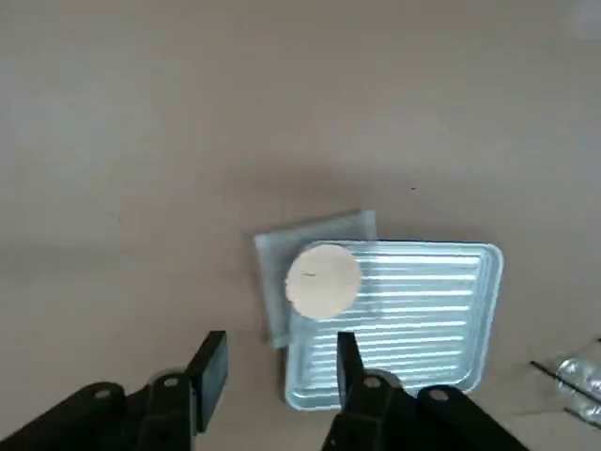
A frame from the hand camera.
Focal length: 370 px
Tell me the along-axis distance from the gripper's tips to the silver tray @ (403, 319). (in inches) The gripper's remaining advance to be level with the silver tray @ (403, 319) is 10.5 inches.
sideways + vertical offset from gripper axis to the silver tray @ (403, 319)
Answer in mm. The alignment correction needed for the silver tray @ (403, 319) in gripper coordinates is 123 millimetres to the right and 89 millimetres down.
